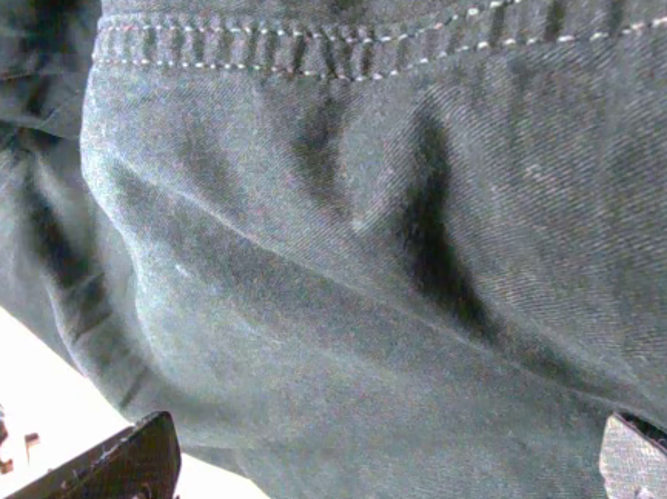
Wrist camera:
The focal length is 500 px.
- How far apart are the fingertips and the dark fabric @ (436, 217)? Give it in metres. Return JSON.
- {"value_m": 0.043}
